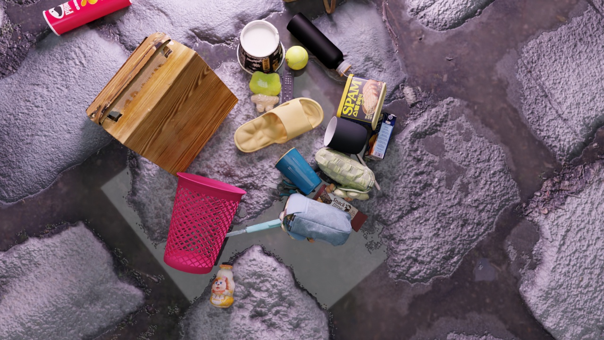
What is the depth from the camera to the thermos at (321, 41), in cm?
124.0
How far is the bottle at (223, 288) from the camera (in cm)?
115.9
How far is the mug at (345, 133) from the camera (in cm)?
119.2
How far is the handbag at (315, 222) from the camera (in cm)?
117.1
